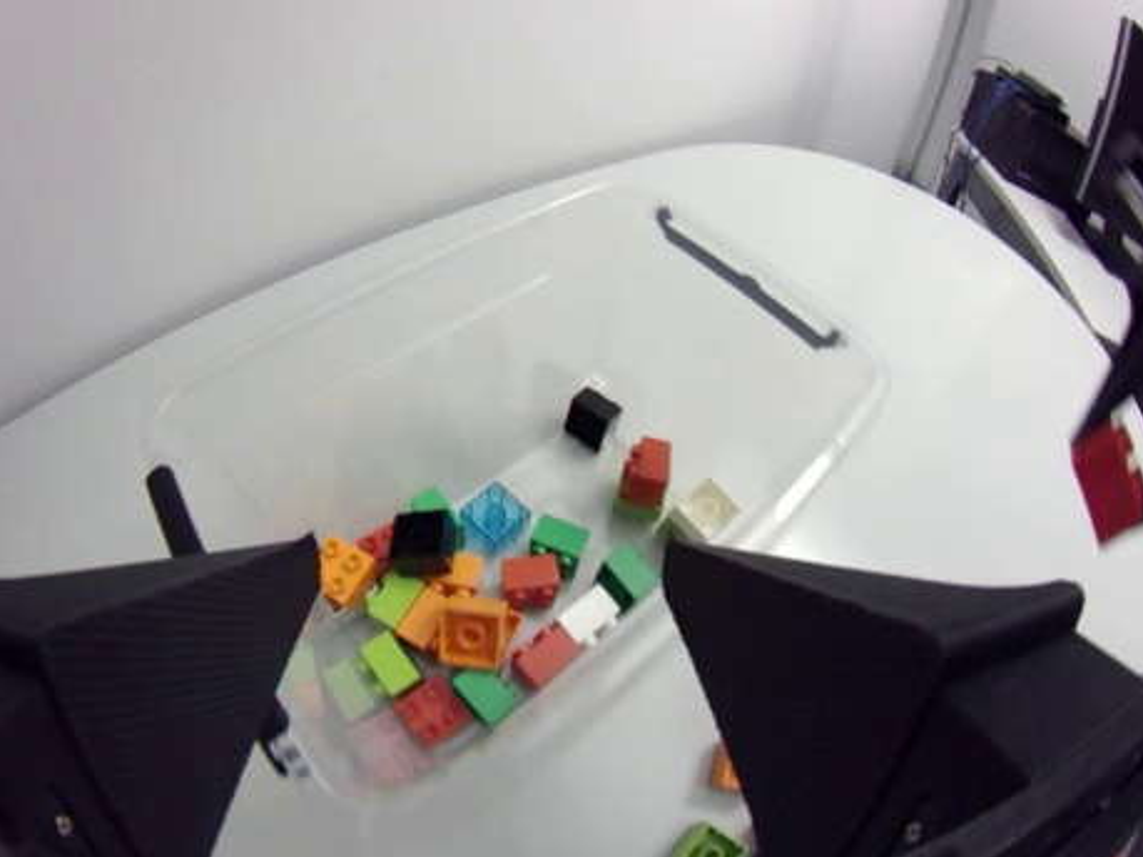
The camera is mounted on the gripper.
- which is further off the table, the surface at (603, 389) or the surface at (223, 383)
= surface at (223, 383)
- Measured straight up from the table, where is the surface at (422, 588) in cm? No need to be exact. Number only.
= 3
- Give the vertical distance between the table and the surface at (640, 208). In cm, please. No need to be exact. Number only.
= 17
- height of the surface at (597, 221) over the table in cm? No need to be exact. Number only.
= 16
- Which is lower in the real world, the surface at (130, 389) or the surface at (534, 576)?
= surface at (130, 389)
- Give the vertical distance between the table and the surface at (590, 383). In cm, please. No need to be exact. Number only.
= 4
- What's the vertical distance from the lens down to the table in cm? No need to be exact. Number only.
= 33
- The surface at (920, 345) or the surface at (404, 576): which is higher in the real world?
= surface at (404, 576)
